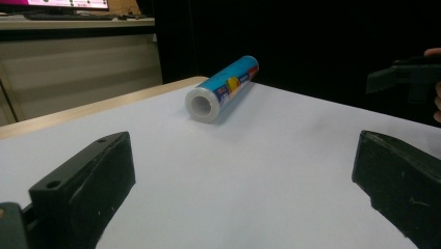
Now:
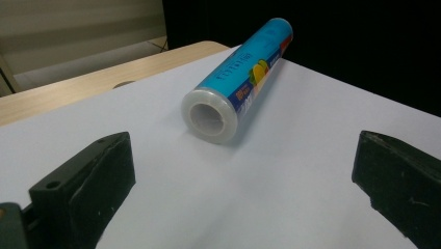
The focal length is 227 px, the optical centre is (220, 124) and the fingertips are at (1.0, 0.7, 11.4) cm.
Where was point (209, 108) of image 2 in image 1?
[202, 98]
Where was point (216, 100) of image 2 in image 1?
[207, 92]
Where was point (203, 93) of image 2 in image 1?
[199, 89]
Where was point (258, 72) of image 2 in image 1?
[232, 82]
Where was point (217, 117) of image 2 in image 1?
[207, 103]
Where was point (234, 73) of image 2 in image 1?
[216, 80]
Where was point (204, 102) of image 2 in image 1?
[200, 94]
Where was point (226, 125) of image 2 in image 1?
[212, 107]
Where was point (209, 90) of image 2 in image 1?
[202, 87]
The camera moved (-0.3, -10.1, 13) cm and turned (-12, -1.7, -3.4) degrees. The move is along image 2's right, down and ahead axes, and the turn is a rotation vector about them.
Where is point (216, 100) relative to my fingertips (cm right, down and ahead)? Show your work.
Match in image 1: (207, 92)
Lens distortion: small
With the camera's turn undone = (207, 92) rotated by (12, 1.7, 3.4) degrees = (217, 41)
Disparity in y = 41 - 100 = -59 px
Pixels from centre = 41 - 124 = -83 px
Depth = (focal length * move down - pixels from centre * move ahead) / disparity = (227 * (-10.1) - (-83) * 13) / (-59) = (-2292.7 - (-1079)) / (-59) = -1213.7 / (-59) = 20.6 cm
Right of the camera = (x - centre x) * depth / focal length = (216 - 220) * 20.6 / 227 = -0.4 cm
Down from the camera = (y - centre y) * depth / focal length = (100 - 124) * 20.6 / 227 = -2.2 cm
Offset = (right, down, depth) - fingertips = (-0.4, -2.2, 20.6) - (1.0, 0.7, 11.4) = (-1.4, -2.9, 9.2) cm
Between the fingers? no
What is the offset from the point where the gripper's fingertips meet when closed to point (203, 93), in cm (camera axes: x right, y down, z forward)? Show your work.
Match in image 1: (199, 89)
Lens distortion: small
With the camera's turn undone = (199, 89) rotated by (12, 1.7, 3.4) degrees = (208, 37)
Disparity in y = 37 - 93 = -56 px
Pixels from centre = 37 - 124 = -87 px
Depth = (focal length * move down - pixels from centre * move ahead) / disparity = (227 * (-10.1) - (-87) * 13) / (-56) = (-2292.7 - (-1131)) / (-56) = -1161.7 / (-56) = 20.7 cm
Right of the camera = (x - centre x) * depth / focal length = (203 - 220) * 20.7 / 227 = -1.6 cm
Down from the camera = (y - centre y) * depth / focal length = (93 - 124) * 20.7 / 227 = -2.8 cm
Offset = (right, down, depth) - fingertips = (-1.6, -2.8, 20.7) - (1.0, 0.7, 11.4) = (-2.6, -3.5, 9.3) cm
Between the fingers? no
